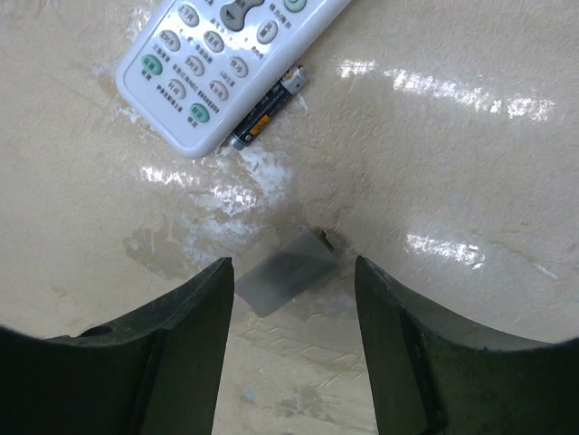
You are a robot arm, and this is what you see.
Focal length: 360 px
- From the camera, how far is the white remote seen at (226, 62) in centimeters? Return JSON.
- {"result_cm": 13.1}
- Report the depth value at the battery seen at (268, 106). (in centimeters) Return JSON.
- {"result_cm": 14.5}
- How far is pixel (501, 191) from me, looking through this camera in centimeters? Return JSON.
- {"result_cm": 15.0}
